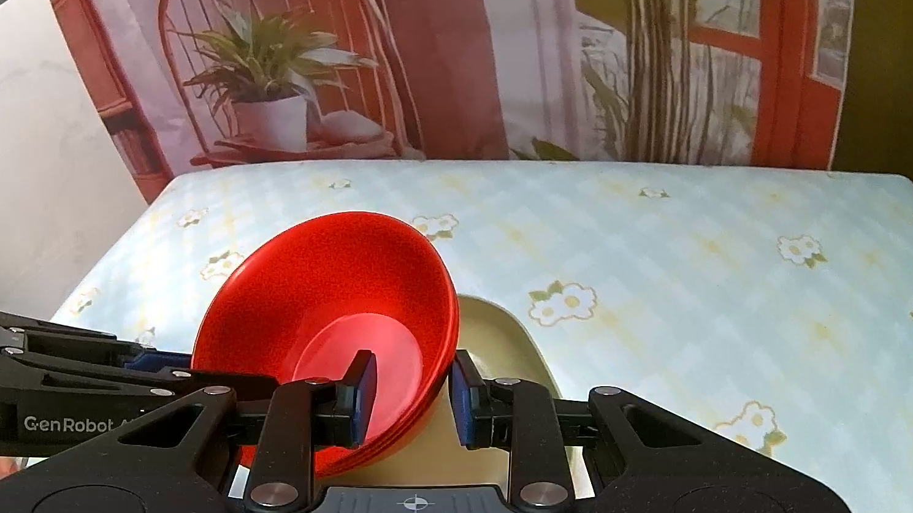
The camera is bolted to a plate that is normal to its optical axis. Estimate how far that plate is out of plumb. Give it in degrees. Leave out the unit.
40

